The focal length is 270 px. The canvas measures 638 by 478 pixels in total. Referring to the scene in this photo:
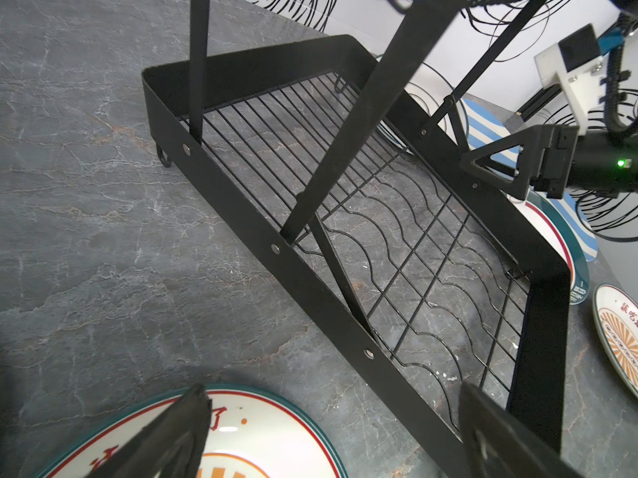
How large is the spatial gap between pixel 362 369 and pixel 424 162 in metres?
0.289

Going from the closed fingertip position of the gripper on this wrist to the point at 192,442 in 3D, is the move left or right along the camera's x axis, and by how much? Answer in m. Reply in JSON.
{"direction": "left", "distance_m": 0.045}

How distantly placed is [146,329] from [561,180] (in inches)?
14.78

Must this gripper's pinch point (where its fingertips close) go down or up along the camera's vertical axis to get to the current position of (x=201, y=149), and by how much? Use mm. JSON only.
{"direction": "up", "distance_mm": 110}

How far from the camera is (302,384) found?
21.4cm

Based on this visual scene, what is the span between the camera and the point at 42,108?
23.3 centimetres

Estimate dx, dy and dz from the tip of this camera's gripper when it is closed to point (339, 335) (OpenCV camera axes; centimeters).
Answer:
(0.9, 1.5, 10.1)

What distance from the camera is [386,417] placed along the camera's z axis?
22.6 cm

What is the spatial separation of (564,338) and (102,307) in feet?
1.312

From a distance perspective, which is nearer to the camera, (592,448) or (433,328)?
(433,328)

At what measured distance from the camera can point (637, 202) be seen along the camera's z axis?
522mm

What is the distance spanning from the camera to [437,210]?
356 millimetres

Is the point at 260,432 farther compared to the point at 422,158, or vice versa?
the point at 422,158

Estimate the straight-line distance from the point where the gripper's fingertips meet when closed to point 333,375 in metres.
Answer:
0.143

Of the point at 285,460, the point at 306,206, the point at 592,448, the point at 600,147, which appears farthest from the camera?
the point at 592,448

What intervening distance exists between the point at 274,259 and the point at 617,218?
776mm

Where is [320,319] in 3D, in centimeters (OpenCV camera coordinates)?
(0.2, 5.6, 20.0)

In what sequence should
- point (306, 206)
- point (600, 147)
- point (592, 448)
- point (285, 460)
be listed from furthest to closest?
point (592, 448) > point (600, 147) > point (285, 460) > point (306, 206)

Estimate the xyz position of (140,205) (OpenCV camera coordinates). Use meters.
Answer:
(-0.145, -0.025, 0.228)

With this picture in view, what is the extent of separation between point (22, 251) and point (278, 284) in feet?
0.559

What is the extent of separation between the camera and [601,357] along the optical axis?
0.375 m

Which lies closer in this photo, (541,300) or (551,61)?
(551,61)

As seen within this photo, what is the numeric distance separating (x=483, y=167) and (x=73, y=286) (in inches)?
15.12

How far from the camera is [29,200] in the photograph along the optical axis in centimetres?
20.2

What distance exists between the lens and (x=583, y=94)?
9.57 inches

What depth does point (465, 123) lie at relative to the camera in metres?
0.498

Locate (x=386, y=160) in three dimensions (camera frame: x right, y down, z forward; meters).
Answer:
(0.094, -0.100, 0.363)
